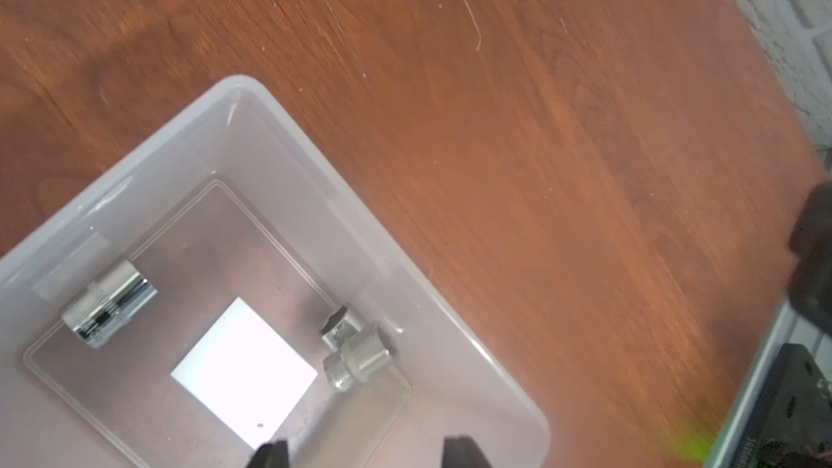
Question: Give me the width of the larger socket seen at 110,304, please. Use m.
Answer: 0.016 meters

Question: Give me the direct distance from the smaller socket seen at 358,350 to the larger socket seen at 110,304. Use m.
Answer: 0.093 meters

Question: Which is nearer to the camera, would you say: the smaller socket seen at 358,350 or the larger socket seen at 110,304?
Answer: the larger socket

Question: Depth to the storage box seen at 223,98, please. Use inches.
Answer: 4.8 inches

